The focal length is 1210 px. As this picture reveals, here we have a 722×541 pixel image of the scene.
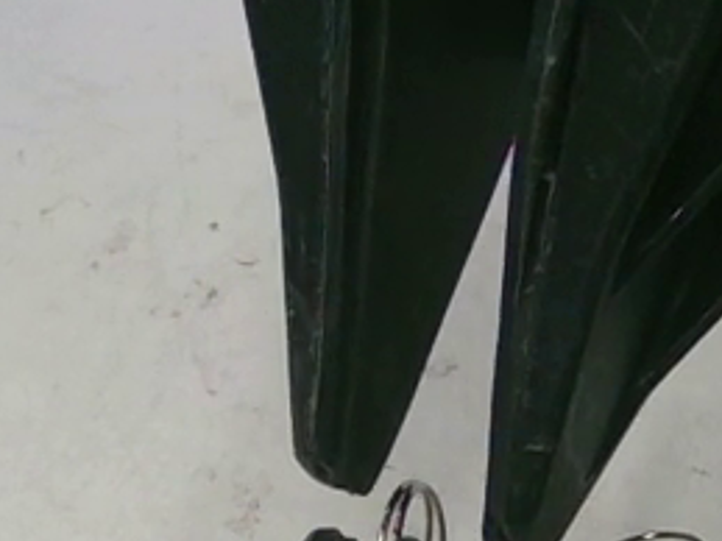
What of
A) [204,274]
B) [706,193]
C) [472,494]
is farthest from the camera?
[204,274]

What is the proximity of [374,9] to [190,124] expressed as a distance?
37.9cm

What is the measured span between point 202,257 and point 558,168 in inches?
12.35

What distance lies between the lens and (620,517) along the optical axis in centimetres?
31.3

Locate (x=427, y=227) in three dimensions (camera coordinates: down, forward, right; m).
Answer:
(-0.006, 0.166, 0.009)

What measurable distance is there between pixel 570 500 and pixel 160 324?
280 millimetres

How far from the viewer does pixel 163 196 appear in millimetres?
476

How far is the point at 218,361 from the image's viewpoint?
0.393 m

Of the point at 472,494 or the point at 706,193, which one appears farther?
the point at 472,494

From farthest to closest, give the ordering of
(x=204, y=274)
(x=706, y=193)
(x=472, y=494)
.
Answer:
(x=204, y=274)
(x=472, y=494)
(x=706, y=193)

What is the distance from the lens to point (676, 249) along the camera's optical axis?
162 mm

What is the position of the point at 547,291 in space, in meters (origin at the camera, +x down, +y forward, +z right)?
(0.003, 0.140, 0.022)

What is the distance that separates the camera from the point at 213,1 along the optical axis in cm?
61.0

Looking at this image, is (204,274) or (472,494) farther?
(204,274)

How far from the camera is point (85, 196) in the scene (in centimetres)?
48.6

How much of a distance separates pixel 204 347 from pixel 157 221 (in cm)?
8.1

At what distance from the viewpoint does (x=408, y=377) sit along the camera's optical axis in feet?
0.558

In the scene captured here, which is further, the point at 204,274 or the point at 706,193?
the point at 204,274

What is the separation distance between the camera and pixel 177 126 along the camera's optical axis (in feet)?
1.696

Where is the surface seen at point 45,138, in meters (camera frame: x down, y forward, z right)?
(-0.055, 0.530, -0.133)

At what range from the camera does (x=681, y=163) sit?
0.496 feet
